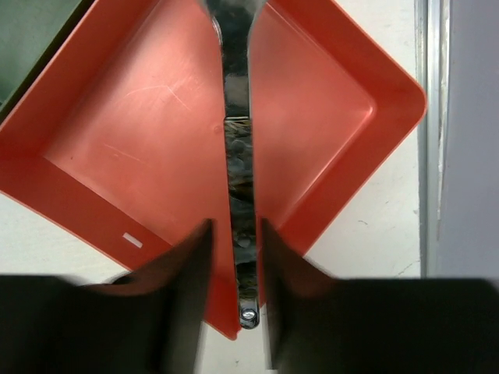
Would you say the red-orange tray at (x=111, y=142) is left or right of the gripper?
Left
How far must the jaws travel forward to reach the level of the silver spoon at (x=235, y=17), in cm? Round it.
Approximately 3 cm
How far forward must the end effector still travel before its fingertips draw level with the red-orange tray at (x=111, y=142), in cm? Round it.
Approximately 9 cm
